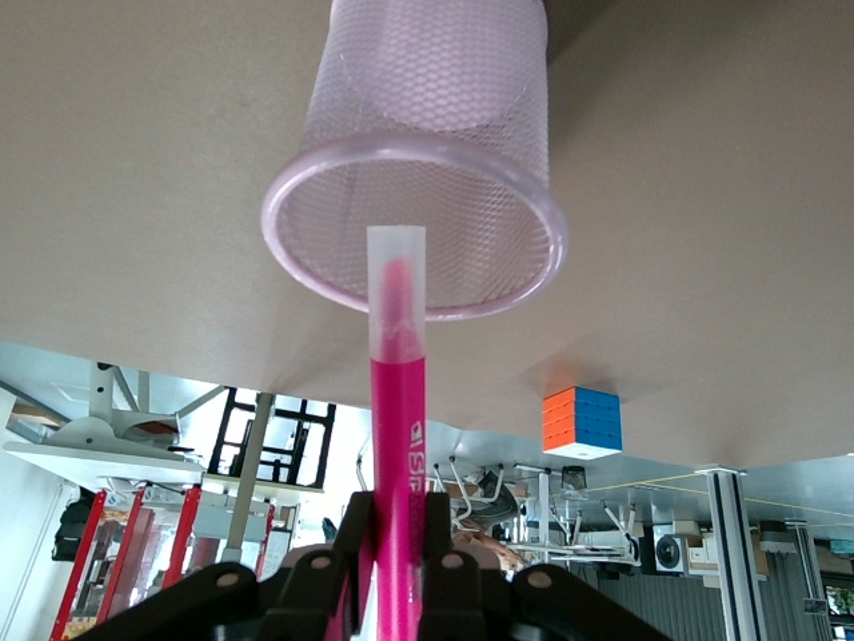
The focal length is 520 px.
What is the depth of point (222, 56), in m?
0.204
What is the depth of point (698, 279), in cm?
32.9
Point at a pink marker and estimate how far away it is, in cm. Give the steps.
Position in the image: (398, 401)
Edges: (372, 433), (424, 433)
Apparent size = 424 − 372 = 52 px
Physical size ≈ 1.4 cm
Depth = focal length × physical size / apparent size = 520 × 1.4 / 52 = 14.0 cm
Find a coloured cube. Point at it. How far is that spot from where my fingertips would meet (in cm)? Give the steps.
Where the fingertips would meet: at (398, 522), depth ≈ 16.4 cm
Coloured cube: at (583, 419), depth ≈ 52.3 cm
Forward = object depth − fingertip depth = 52.3 − 16.4 = 35.9 cm
Right of the fingertips ≈ 16.5 cm
Down from the fingertips ≈ 3.2 cm
Straight-line distance = √(forward² + right² + down²) = √(35.9² + 16.5² + 3.2²) = 39.6 cm
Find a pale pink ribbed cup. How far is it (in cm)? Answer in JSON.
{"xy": [442, 92], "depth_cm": 12.5}
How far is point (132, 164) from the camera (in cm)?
26.8
